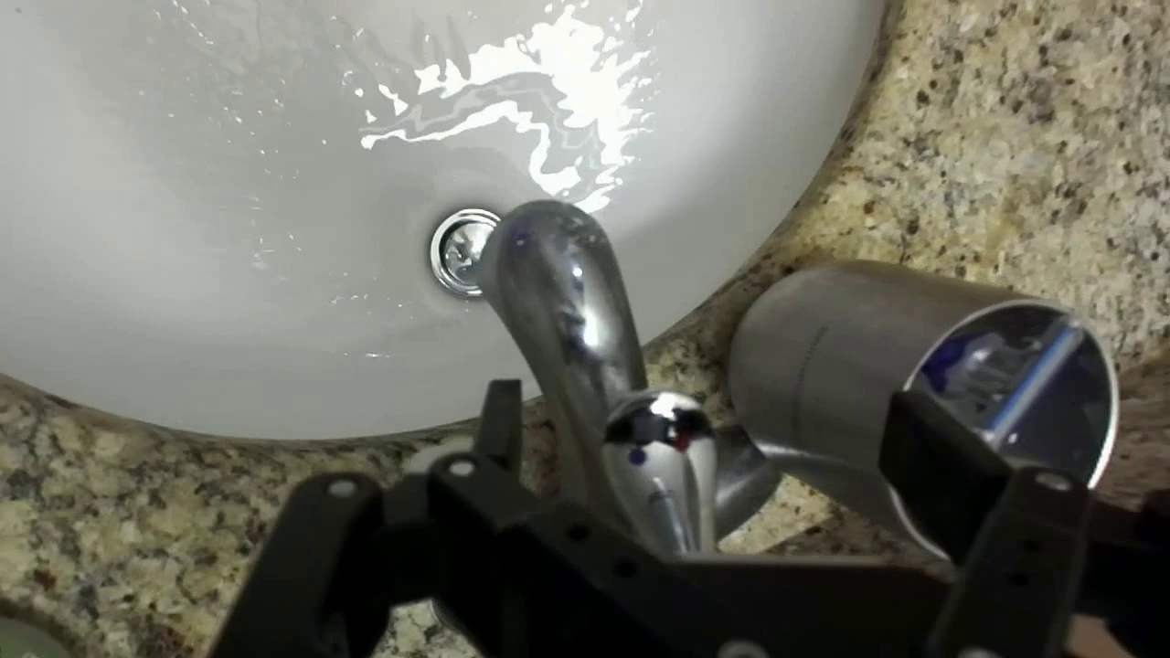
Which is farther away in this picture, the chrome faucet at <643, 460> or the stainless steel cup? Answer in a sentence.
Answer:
It would be the stainless steel cup.
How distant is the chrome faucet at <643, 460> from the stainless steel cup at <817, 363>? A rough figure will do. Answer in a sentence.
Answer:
That's roughly 91mm.
